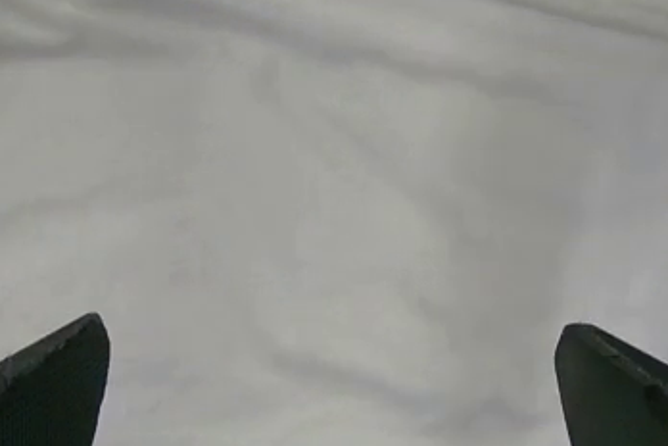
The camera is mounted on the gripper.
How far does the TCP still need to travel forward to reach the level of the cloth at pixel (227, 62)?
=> approx. 166 mm
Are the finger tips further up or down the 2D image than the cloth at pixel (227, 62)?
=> down
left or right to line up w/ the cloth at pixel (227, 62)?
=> left
